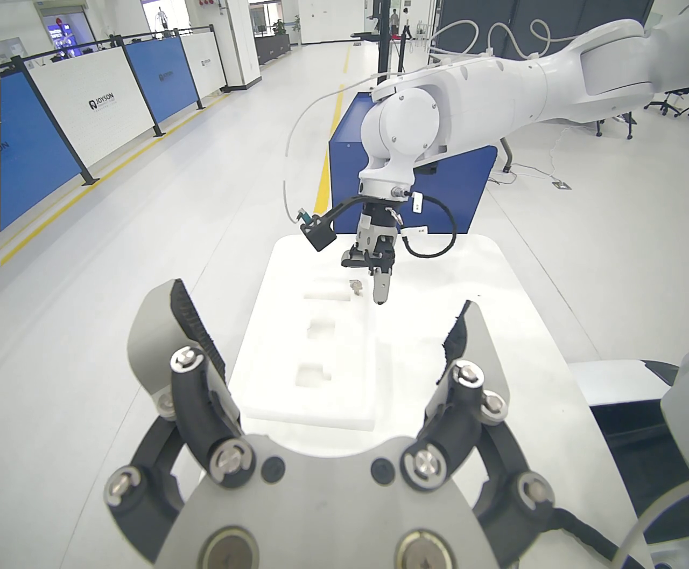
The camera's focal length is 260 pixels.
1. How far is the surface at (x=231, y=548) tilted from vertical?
86 deg
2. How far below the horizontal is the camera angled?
46 deg
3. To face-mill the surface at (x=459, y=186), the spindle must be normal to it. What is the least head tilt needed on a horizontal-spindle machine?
1 deg
